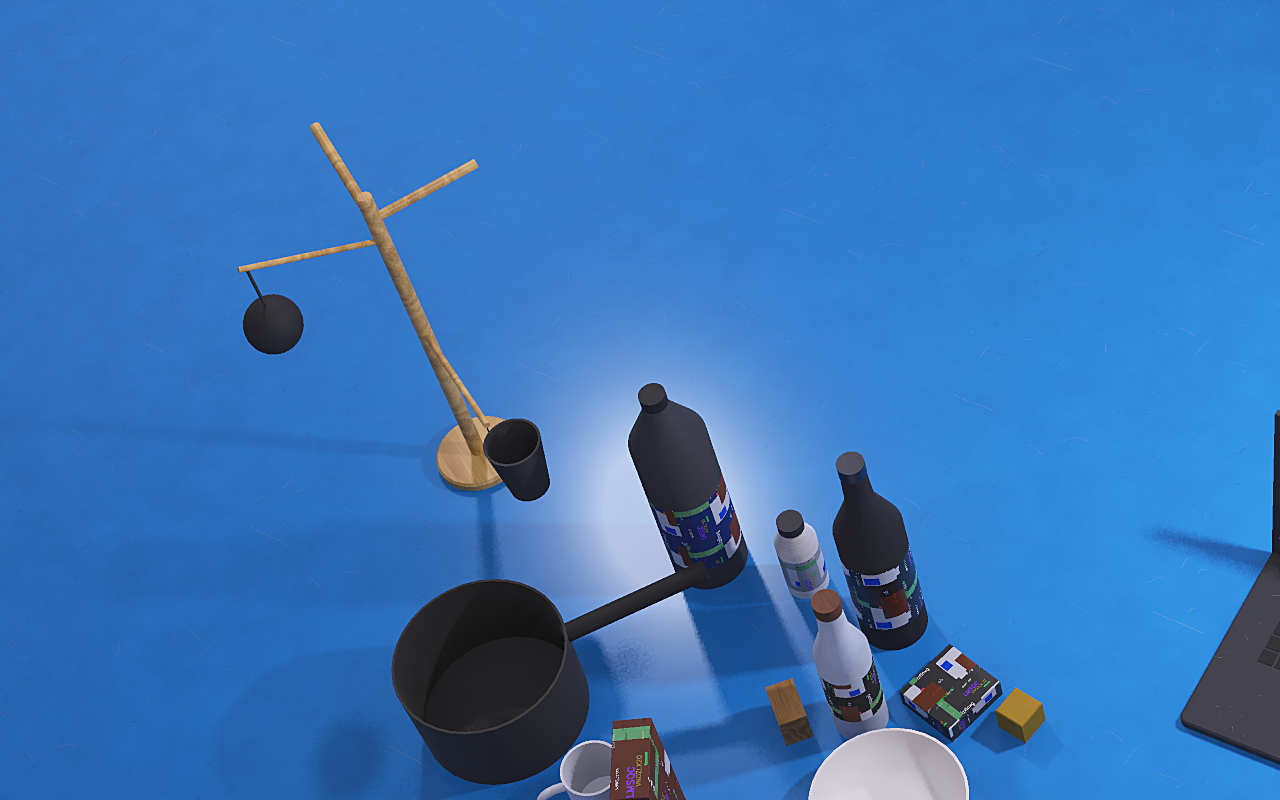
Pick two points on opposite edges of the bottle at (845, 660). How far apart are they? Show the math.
Actual span ≈ 5.9 cm
Endpoints: (817, 670), (871, 653)
Span in the image = √((871 - 817)² + (670 - 653)²) = 57 px
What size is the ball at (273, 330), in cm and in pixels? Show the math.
Actual span ≈ 6.6 cm
Endpoints: (273, 294), (273, 354)
Span in the image = 354 - 294 = 60 px
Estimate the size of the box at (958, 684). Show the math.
Actual span ≈ 8.5 cm
Endpoints: (923, 719), (978, 665)
Span in the image = √((978 - 923)² + (719 - 665)²) = 77 px
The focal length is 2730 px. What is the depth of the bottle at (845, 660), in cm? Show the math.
Distance = focal length · actual span / span in the image = 2730 · 5.9 / 57 = 282.6 cm
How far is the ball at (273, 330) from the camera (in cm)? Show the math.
Distance = focal length · actual span / span in the image = 2730 · 6.6 / 60 = 300.3 cm
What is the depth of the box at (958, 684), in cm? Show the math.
Distance = focal length · actual span / span in the image = 2730 · 8.5 / 77 = 301.4 cm
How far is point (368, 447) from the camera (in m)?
3.36
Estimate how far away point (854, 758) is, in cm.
291.6
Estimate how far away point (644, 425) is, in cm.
292.9
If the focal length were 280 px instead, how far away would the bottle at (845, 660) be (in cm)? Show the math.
Distance = focal length · actual span / span in the image = 280 · 5.9 / 57 = 29.0 cm
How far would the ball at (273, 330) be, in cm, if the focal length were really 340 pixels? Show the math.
Distance = focal length · actual span / span in the image = 340 · 6.6 / 60 = 37.4 cm
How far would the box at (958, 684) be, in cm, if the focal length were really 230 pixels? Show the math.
Distance = focal length · actual span / span in the image = 230 · 8.5 / 77 = 25.4 cm
